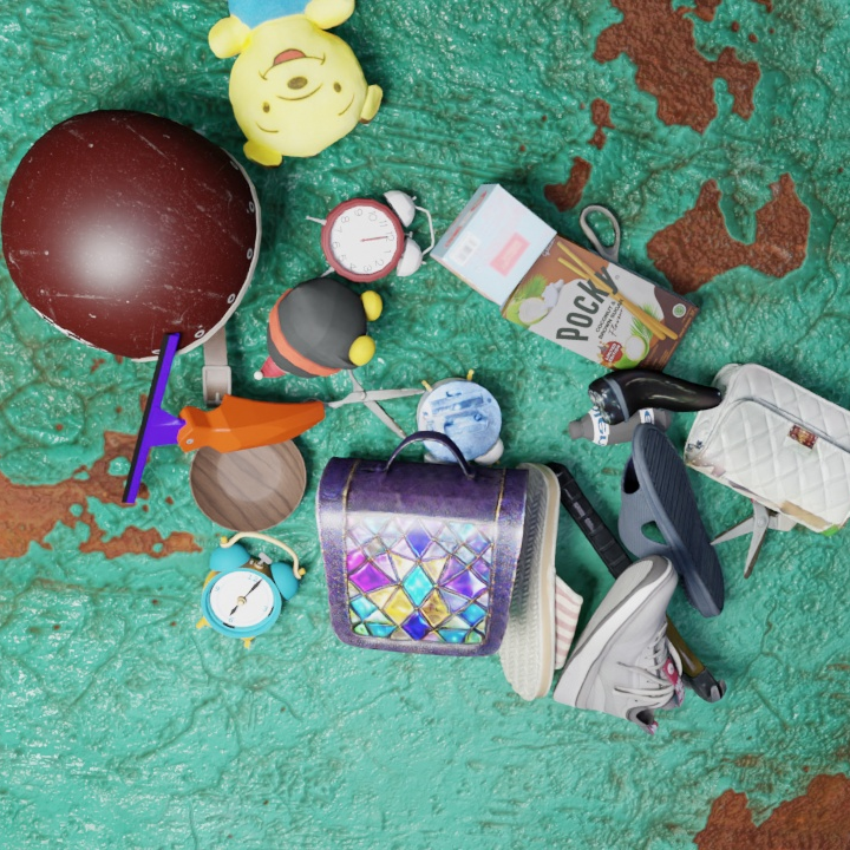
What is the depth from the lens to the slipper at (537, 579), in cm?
118.3
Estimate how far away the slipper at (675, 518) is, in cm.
119.7
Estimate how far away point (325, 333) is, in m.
1.04
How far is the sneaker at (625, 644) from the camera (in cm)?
115.3
